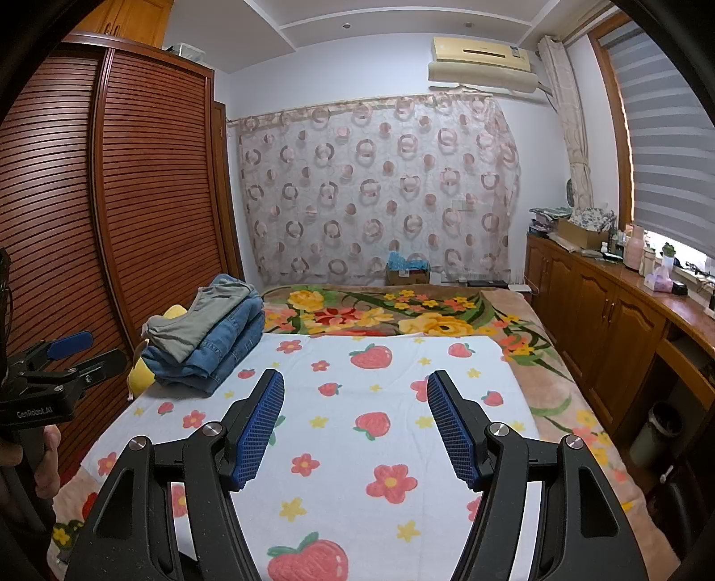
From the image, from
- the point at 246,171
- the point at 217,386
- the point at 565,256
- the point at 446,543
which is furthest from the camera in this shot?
the point at 246,171

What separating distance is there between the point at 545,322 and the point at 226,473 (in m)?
2.158

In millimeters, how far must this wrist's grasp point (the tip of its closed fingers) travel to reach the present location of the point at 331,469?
247

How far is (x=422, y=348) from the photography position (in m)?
0.551

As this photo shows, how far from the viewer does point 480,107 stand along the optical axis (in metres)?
1.586

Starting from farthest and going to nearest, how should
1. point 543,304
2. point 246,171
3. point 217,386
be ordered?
point 246,171
point 543,304
point 217,386

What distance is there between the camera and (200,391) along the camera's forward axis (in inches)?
18.00

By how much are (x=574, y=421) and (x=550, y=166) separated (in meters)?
2.054

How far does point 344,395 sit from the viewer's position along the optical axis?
1.462ft

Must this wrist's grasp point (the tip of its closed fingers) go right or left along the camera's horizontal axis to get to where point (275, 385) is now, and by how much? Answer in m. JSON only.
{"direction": "left", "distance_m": 0.036}

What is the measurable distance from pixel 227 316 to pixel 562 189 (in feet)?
8.087

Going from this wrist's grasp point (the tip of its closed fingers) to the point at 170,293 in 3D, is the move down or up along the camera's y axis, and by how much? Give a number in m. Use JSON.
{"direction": "up", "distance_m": 0.094}

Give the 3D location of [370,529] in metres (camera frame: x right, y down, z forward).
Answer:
(0.016, 0.233, 0.230)

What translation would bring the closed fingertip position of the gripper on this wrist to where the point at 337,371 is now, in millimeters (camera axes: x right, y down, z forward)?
(-33, 79, 377)

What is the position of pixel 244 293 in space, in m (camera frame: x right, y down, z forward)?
(-0.232, -0.030, 0.566)

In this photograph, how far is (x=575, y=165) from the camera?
4.487 feet

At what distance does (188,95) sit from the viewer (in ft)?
2.772

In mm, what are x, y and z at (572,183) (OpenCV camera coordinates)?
(1593, -907, 1463)

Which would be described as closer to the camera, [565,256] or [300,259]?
[565,256]

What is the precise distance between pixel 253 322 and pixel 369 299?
0.929 metres

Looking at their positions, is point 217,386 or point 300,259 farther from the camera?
point 300,259

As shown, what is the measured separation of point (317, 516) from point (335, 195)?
2.126 meters

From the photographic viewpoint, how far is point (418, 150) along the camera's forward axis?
1.835 metres

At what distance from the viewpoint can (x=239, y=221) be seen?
2195 millimetres

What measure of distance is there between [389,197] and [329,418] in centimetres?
192.2

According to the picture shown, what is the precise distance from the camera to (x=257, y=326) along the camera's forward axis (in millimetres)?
580

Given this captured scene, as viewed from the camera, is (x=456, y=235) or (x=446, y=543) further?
(x=456, y=235)
